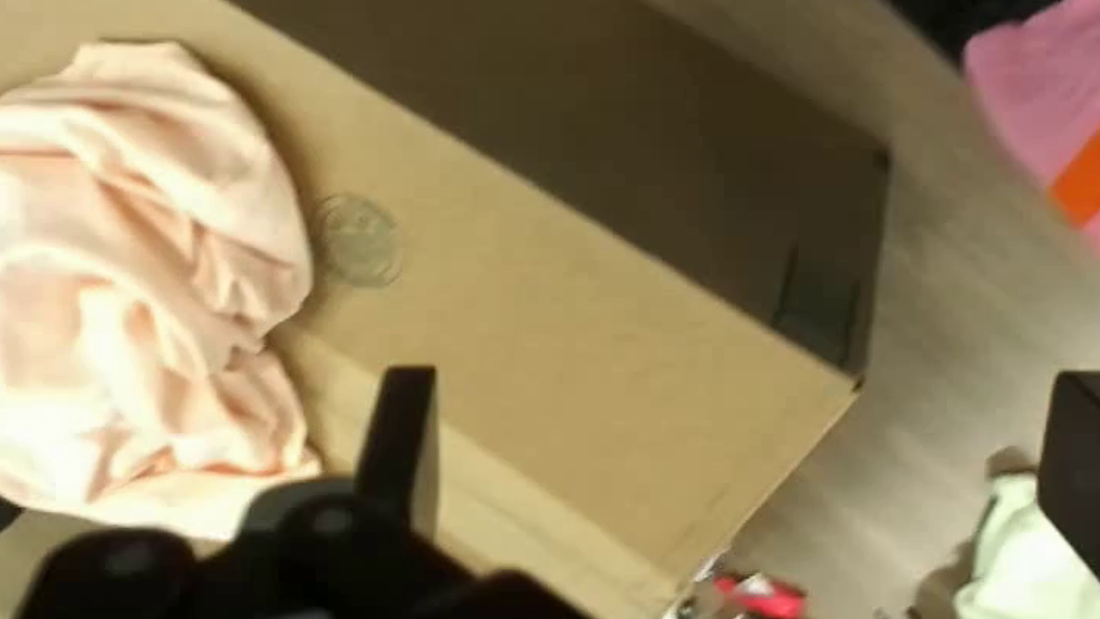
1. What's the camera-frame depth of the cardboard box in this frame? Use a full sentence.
The estimated depth of the cardboard box from the camera is 553 mm.
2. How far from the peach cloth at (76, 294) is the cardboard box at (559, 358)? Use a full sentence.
Taking depth into account, the cardboard box and the peach cloth are 232 mm apart.
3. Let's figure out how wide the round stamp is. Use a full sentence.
The width across the round stamp works out to 43 mm.
